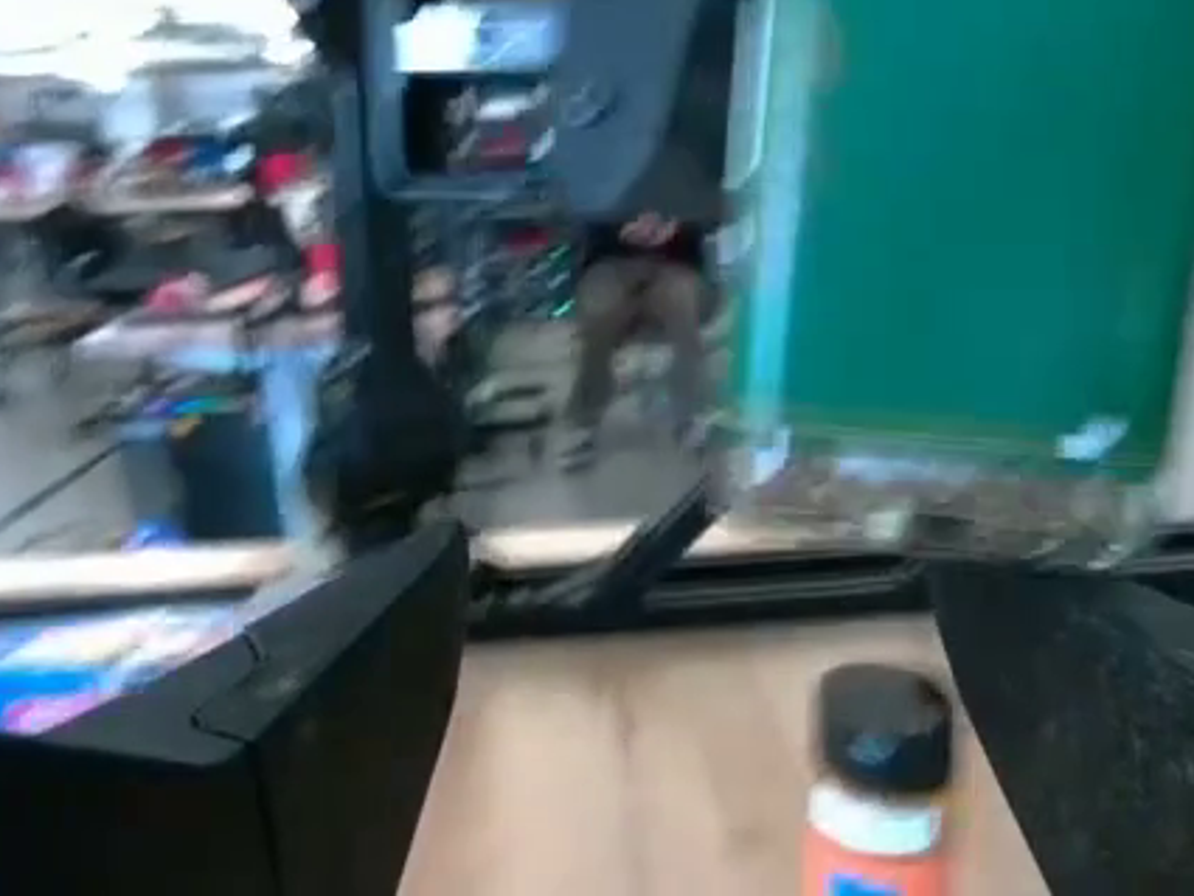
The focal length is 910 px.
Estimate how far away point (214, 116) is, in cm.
340.3
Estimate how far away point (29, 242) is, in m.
3.601
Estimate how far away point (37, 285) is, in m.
3.636
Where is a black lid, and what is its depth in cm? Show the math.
Position in the image: (880, 703)
Edges: (818, 728), (950, 728)
Apparent size = 950 − 818 = 132 px
Real size ≈ 4.0 cm
Distance from the camera = focal length × real size / apparent size = 910 × 4.0 / 132 = 27.6 cm
